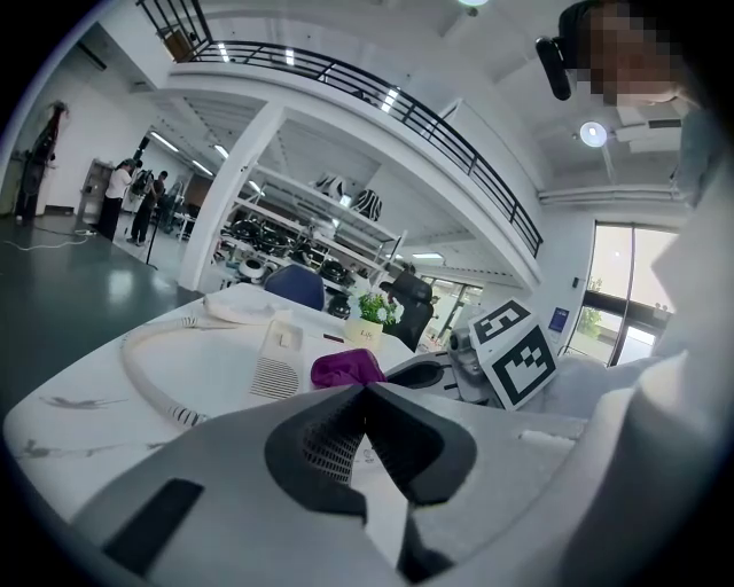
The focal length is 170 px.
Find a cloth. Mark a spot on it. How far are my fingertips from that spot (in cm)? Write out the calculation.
Where the fingertips would meet: pixel (376, 374), depth ≈ 11.0 cm
Cloth: pixel (346, 369), depth ≈ 18.6 cm
Forward = object depth − fingertip depth = 18.6 − 11.0 = 7.6 cm
Right of the fingertips ≈ -2.8 cm
Down from the fingertips ≈ 3.2 cm
Straight-line distance = √(forward² + right² + down²) = √(7.6² + (-2.8)² + 3.2²) = 8.7 cm
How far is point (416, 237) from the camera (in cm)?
430.3
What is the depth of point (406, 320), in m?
1.325
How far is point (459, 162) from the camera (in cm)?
210.5
